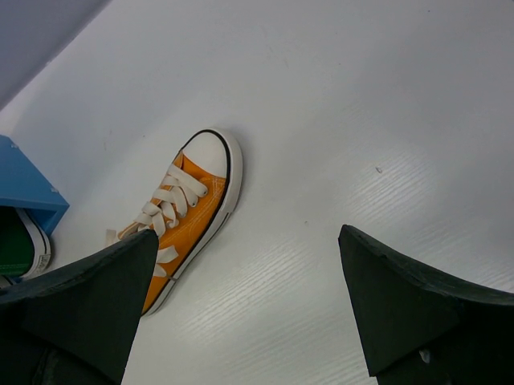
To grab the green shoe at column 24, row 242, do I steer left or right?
left
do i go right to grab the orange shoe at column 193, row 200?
No.
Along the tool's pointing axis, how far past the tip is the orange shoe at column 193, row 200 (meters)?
That'd be 0.129 m.
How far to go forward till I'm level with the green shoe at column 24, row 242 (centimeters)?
Approximately 13.9 cm.
